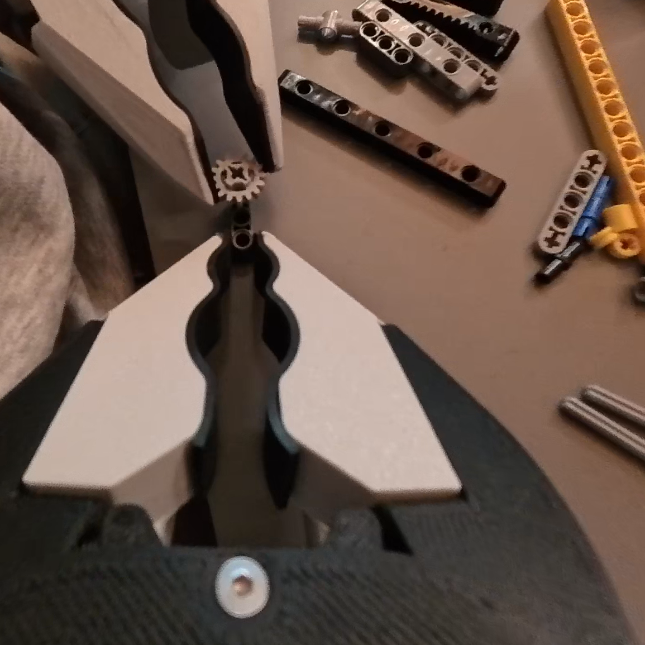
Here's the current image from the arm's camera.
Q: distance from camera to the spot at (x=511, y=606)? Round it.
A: Its depth is about 0.06 m.
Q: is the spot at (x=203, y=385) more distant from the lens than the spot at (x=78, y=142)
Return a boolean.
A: False
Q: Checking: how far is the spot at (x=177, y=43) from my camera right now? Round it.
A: The camera is 0.14 m from the spot at (x=177, y=43).
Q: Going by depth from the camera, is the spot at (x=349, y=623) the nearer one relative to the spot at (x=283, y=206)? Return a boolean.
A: True
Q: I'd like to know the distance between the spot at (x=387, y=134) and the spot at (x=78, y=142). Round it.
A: Straight line: 0.12 m.
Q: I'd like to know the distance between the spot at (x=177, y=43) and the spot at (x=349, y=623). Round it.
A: approx 0.17 m
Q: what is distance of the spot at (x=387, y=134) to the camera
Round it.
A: 0.15 m from the camera.
